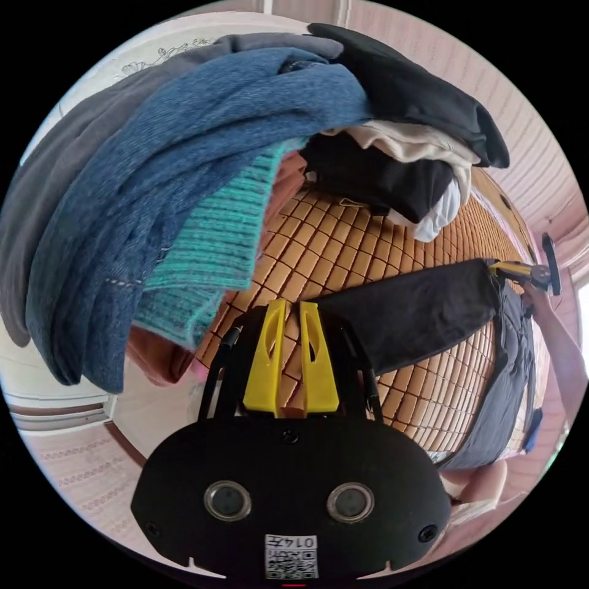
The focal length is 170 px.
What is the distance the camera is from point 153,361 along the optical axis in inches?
4.13

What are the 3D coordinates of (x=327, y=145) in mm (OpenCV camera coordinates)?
(36, -191, 163)

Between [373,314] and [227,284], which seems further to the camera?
[373,314]

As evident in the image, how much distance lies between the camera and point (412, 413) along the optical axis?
0.179 m

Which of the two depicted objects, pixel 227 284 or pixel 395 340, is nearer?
pixel 227 284

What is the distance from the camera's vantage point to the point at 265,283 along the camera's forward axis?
0.215m

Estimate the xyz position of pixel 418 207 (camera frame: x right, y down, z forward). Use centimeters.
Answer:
(14.4, -10.9, 16.1)

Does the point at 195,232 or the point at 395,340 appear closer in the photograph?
the point at 195,232

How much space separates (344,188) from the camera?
0.762 feet

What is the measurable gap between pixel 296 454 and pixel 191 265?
11.2 cm

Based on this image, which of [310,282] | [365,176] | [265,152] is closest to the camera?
[265,152]

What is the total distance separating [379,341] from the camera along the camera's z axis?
0.684 feet

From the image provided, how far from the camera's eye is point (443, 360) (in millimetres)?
206

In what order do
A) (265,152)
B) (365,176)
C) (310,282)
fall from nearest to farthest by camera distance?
(265,152), (365,176), (310,282)

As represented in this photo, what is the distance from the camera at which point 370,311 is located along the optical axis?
0.718 feet

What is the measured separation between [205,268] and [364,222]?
263 millimetres

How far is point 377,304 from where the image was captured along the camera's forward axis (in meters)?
0.222

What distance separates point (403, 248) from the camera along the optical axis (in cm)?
25.7

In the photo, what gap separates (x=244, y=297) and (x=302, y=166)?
0.167 metres

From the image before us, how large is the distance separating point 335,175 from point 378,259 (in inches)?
5.35

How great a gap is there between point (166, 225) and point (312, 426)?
10.9 cm

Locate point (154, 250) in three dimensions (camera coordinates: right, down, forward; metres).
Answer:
(-0.074, -0.025, 0.069)

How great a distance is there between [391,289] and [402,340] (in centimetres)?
7.5
